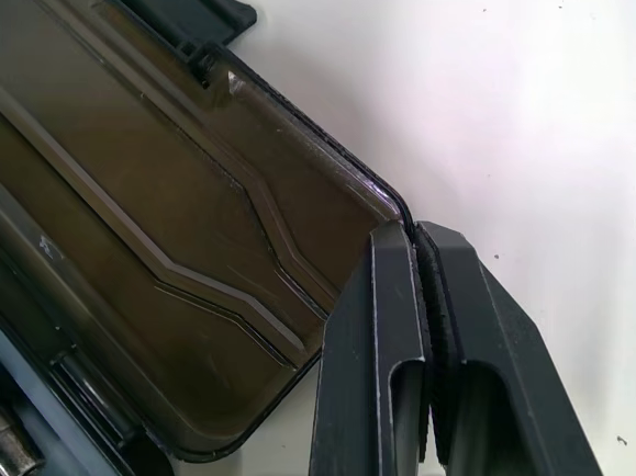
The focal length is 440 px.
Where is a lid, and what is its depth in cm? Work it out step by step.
Position in the image: (130, 245)
Edge pixels: (24, 271), (265, 84)
Apparent size = sqrt((265 - 24)^2 + (271 - 84)^2) = 305 px
Real size ≈ 8.3 cm
Distance from the camera = focal length * real size / apparent size = 440 * 8.3 / 305 = 12.0 cm
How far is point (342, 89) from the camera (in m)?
0.12
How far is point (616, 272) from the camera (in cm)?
10.7
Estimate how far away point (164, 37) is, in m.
0.12
